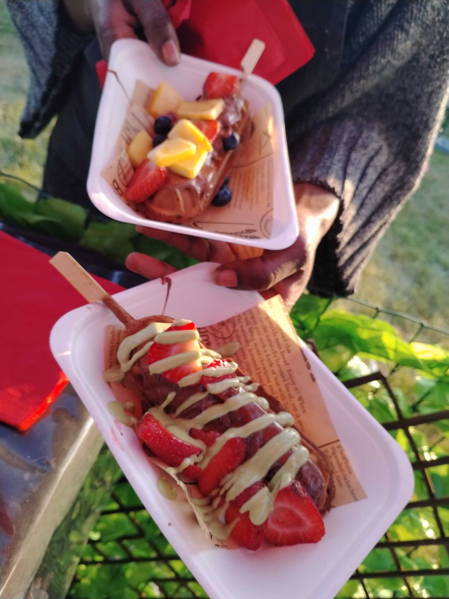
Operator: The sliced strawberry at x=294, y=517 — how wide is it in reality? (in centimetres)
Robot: approx. 3.5 cm
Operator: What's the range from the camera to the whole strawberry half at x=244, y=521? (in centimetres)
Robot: approx. 28.7 cm
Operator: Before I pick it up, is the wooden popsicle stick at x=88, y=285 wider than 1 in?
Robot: no
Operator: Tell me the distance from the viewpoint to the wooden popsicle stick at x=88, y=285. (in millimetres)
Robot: approx. 311 mm
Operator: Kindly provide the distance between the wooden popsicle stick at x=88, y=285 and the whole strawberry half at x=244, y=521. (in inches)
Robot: approx. 6.2 in
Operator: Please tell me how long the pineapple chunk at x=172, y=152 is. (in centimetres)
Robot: approx. 3.6 cm
